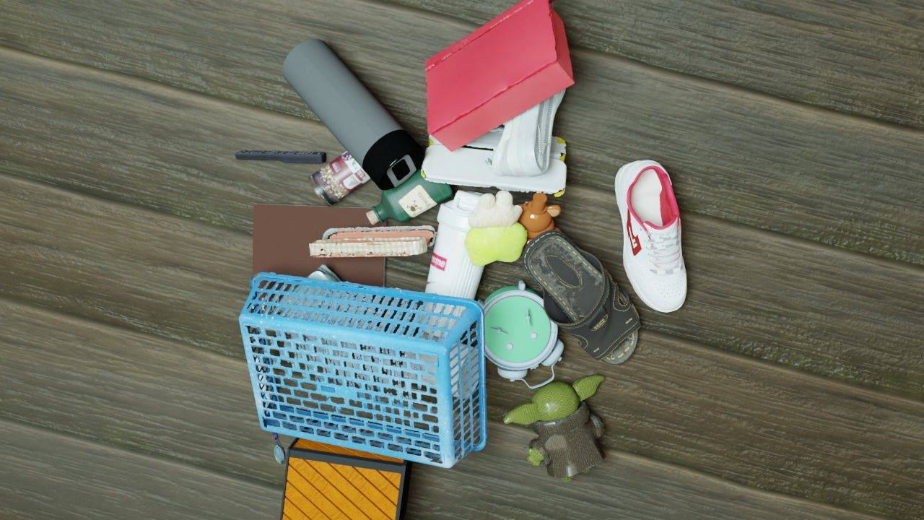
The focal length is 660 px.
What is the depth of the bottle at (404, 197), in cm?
100.8
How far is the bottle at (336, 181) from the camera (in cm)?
101.6
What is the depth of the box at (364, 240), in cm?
98.0
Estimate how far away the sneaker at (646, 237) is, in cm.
98.1
